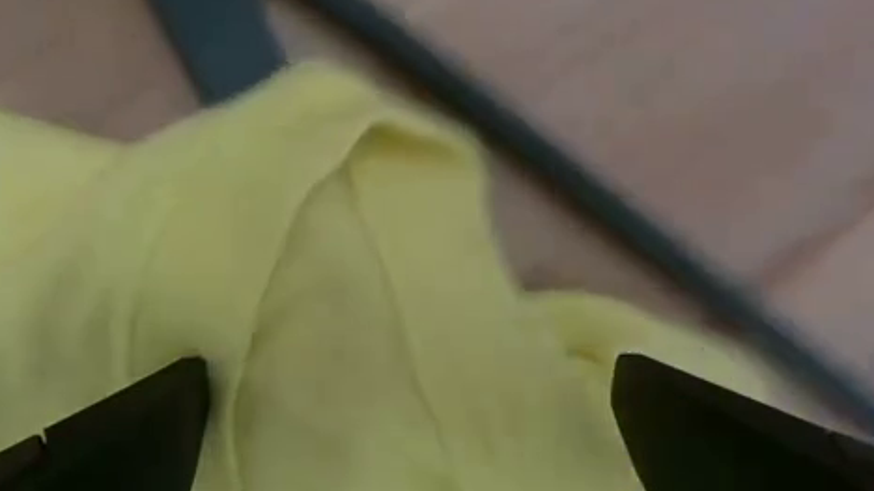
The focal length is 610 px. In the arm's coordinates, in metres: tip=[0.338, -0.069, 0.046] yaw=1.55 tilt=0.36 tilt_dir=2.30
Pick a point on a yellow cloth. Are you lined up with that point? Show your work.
Yellow cloth: pixel (264, 239)
Where the gripper would land: (376, 352)
Offset right in the picture ≈ -0.022 m
Offset up in the picture ≈ 0.024 m
Picture right, in the arm's axes = (cos(yaw), sin(yaw)) = (cos(1.55), sin(1.55)) = (0.021, 1.000)
Picture up, in the arm's axes = (-sin(yaw), cos(yaw)) = (-1.000, 0.021)
Move = offset right × picture right + offset up × picture up = -0.022 × (0.021, 1.000) + 0.024 × (-1.000, 0.021) = (-0.024, -0.021) m
Goal = tip + move = (0.338, -0.069) + (-0.024, -0.021) = (0.314, -0.090) m
Length of the move = √((-0.024)² + (-0.021)²) = 0.032 m
Lined up (within 0.02 m)? 0.032 ≥ 0.02, so no
